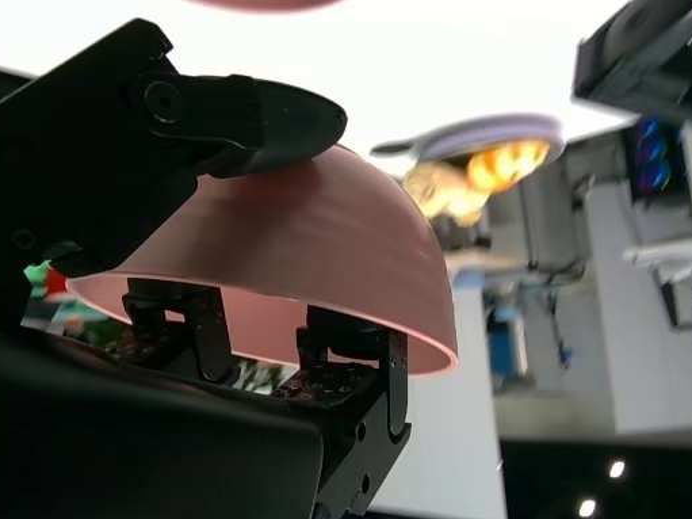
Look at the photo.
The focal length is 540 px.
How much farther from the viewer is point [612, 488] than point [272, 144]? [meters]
3.34 m
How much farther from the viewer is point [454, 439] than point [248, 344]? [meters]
1.84 m
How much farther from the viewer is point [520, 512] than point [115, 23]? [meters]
3.20 m
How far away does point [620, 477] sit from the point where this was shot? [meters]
3.46 m
